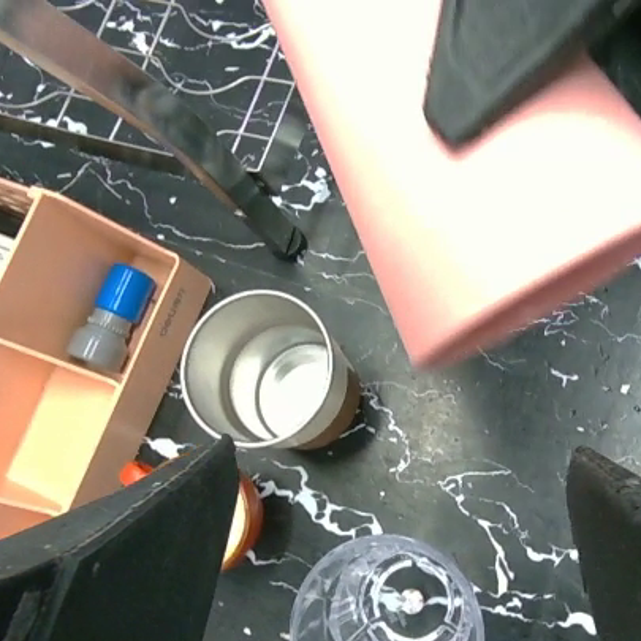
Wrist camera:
Operator: In which lateral direction, left or right, does the peach slotted organizer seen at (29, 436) sit relative to the gripper? Return JSON.
Robot: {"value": "left"}
Operator: How far is the peach slotted organizer in front of your fingers, counting only the direction they point (millimetres)? Return JSON.
Robot: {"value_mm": 133}
